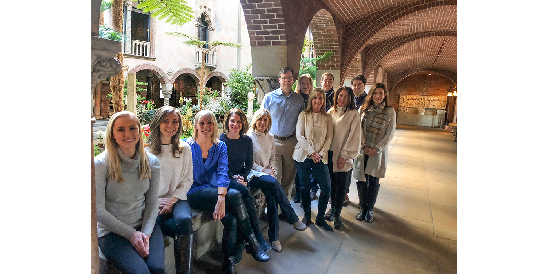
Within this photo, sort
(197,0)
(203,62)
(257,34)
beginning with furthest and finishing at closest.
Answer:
(197,0)
(203,62)
(257,34)

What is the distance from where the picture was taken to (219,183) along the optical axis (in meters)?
2.24

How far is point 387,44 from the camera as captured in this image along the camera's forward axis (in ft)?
30.9

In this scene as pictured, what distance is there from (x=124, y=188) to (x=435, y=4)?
6.63 meters

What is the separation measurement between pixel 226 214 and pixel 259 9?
118 inches

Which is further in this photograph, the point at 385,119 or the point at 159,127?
the point at 385,119

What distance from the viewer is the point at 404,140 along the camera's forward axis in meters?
10.6

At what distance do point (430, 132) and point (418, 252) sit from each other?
1311 centimetres

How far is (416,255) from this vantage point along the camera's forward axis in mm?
2639

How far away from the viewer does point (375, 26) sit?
6.88 metres

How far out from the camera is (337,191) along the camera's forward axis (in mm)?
3148

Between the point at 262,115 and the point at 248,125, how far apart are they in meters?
0.26

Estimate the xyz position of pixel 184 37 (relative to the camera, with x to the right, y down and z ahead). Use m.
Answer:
(-4.21, -4.65, 14.51)

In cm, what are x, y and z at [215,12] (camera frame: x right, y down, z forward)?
(-302, -632, 1574)

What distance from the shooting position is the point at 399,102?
19.7 metres

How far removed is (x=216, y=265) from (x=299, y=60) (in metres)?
3.22

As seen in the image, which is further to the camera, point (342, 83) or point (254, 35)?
point (342, 83)

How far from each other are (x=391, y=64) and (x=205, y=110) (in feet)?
41.5

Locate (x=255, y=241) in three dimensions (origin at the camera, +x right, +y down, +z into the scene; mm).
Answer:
(-143, 770, 2285)

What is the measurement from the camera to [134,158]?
5.68 feet

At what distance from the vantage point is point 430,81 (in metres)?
18.8

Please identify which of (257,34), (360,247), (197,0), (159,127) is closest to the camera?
(159,127)
